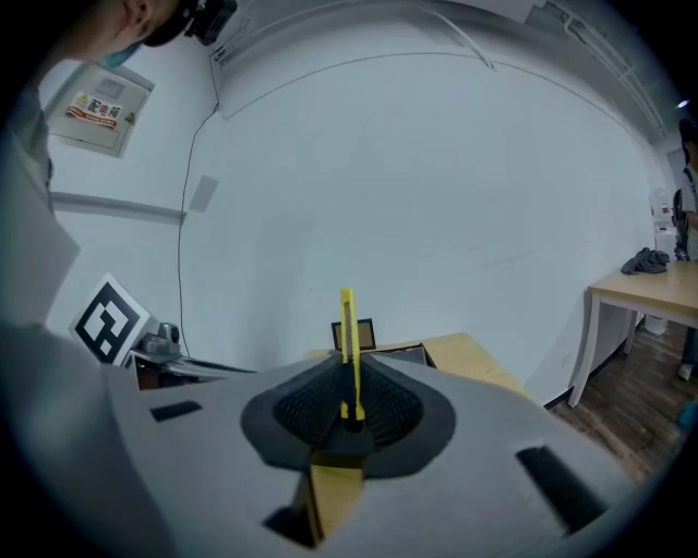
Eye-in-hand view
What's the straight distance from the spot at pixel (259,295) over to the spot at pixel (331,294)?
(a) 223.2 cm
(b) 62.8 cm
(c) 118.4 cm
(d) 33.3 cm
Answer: (d)
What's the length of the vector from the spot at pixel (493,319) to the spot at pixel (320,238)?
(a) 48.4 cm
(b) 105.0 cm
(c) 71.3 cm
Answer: (c)
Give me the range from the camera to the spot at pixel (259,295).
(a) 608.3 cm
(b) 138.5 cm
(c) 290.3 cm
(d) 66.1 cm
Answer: (d)
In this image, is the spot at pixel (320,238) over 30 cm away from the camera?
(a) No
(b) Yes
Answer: (b)
